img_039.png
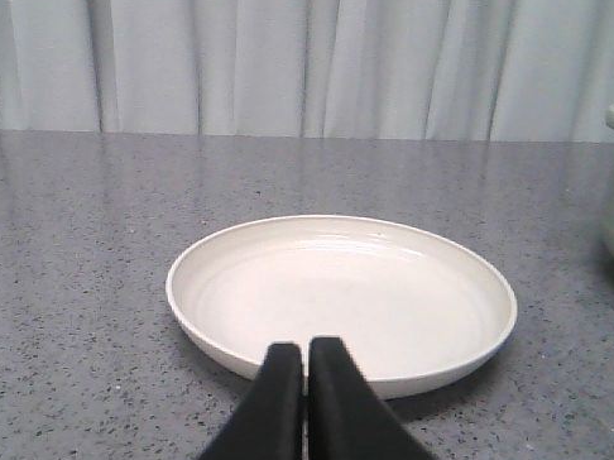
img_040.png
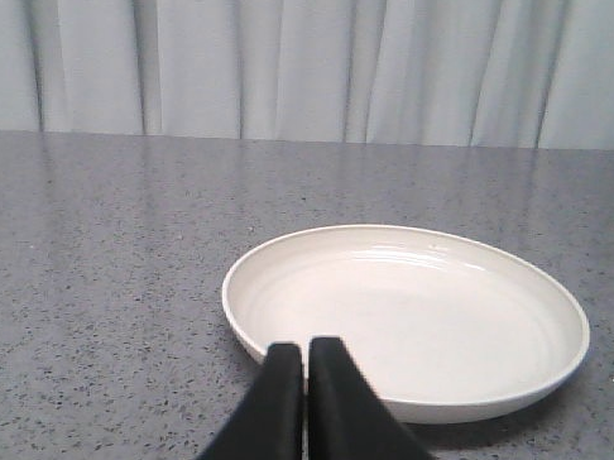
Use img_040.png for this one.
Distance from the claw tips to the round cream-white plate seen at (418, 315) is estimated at 10.2 inches.
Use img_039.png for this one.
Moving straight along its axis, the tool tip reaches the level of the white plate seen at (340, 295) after 9.6 inches.
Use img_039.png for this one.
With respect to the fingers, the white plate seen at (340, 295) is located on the right.
